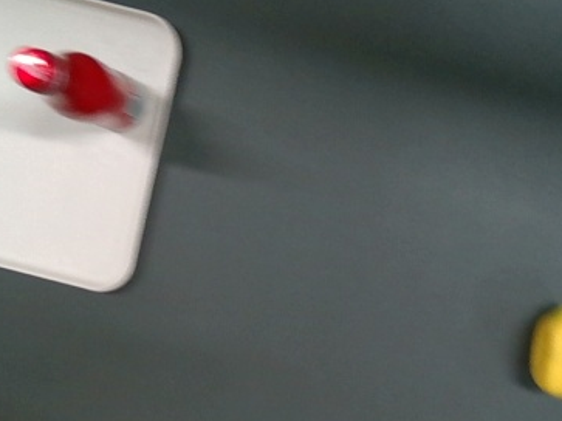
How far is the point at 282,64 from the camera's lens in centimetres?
57.4

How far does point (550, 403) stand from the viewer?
58.6 cm

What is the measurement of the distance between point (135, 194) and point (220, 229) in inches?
3.50

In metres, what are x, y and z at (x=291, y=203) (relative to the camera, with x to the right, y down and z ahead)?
(0.010, -0.006, 0.580)

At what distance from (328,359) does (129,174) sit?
0.27 metres

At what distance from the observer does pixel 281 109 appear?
576mm

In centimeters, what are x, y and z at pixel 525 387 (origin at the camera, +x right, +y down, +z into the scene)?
(24.7, 17.9, 58.5)

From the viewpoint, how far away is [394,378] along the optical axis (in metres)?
0.59

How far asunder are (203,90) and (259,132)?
0.215 feet

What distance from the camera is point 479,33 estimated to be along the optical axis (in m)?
0.57

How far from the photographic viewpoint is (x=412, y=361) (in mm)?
586

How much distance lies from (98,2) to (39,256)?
248 millimetres

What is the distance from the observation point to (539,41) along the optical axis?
0.57m

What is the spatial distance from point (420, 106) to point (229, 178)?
19.3cm

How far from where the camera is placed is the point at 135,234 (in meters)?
0.58

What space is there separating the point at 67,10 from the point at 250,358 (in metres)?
0.38

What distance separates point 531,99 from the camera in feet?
1.88

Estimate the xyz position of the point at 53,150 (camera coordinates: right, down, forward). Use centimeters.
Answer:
(-21.9, -5.7, 58.0)
